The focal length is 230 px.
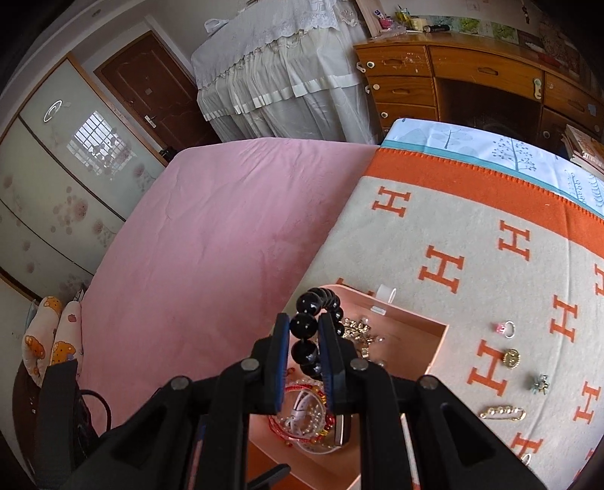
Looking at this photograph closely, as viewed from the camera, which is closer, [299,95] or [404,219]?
[404,219]

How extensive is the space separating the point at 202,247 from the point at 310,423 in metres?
0.599

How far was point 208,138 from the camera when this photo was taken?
8.624 feet

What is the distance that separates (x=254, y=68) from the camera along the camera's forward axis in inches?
39.71

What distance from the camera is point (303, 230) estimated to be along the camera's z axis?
504 mm

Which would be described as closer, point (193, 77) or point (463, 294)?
point (463, 294)

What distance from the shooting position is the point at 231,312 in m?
0.480

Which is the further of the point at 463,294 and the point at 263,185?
the point at 263,185

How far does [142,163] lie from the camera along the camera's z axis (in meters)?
1.751

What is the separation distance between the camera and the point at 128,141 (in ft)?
5.030

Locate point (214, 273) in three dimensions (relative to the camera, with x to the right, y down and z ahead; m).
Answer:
(-0.228, 0.036, 0.569)

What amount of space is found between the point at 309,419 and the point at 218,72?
78.57 inches

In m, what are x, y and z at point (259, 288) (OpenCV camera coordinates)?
(-0.090, 0.061, 0.477)

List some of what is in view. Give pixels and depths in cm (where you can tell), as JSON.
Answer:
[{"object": "pink bed", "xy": [211, 241], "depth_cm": 64.1}, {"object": "pink-stoned ring", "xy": [504, 329]}, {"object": "chain-link pin", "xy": [502, 413]}, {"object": "gold ring", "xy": [512, 358]}]

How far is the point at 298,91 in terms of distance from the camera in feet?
3.251

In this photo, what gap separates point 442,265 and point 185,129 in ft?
10.540

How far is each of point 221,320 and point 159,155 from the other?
7.266 feet

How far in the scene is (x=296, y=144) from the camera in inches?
27.31
